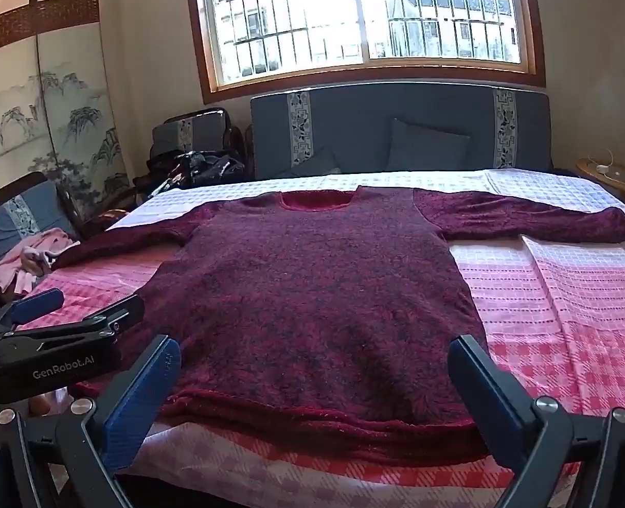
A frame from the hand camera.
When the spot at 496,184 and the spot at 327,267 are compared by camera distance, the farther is the spot at 496,184.
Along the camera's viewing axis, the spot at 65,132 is 1490 mm out.
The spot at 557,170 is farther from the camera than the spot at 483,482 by 1025 mm.
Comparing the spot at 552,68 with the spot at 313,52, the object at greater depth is the spot at 313,52.
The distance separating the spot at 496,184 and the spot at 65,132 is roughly 2298 mm.
